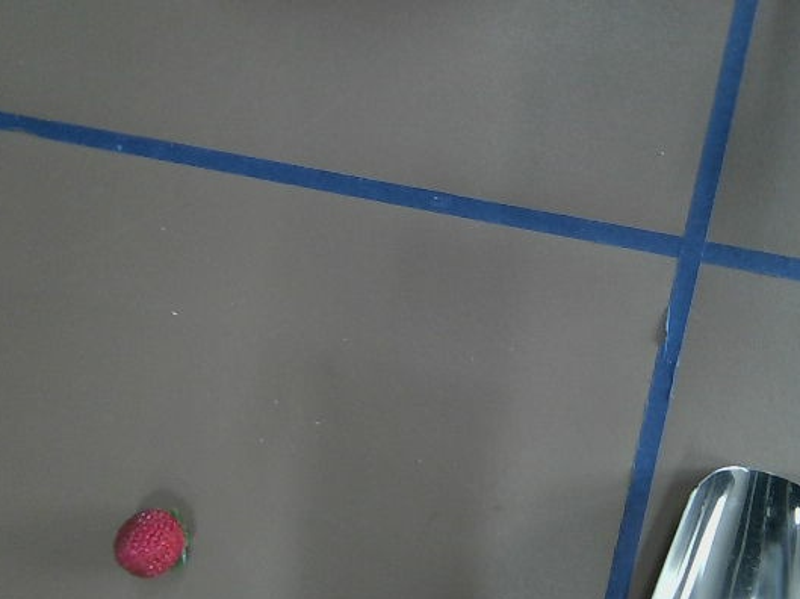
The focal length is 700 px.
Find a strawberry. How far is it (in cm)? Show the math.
Pixel: (151, 537)
Edges: (135, 514), (164, 572)
Span in pixels = √((164 − 135)² + (572 − 514)²) = 65 px
True span ≈ 3.1 cm
Depth = focal length × true span ÷ span in pixels = 700 × 3.1 ÷ 65 = 33.4 cm
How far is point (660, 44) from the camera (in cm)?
32.7
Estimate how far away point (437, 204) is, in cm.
33.8
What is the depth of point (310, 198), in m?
0.345
